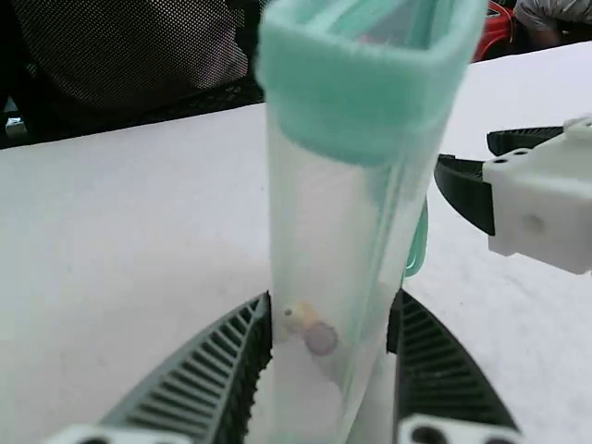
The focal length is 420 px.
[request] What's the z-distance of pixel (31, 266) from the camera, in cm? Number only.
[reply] 31.3
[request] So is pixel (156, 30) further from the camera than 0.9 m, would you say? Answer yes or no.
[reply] No
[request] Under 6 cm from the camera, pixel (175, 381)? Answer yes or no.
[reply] No
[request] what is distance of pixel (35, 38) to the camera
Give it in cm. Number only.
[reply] 50.6
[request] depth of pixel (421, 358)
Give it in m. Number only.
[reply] 0.097
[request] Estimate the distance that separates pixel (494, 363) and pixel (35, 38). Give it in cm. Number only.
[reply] 59.0
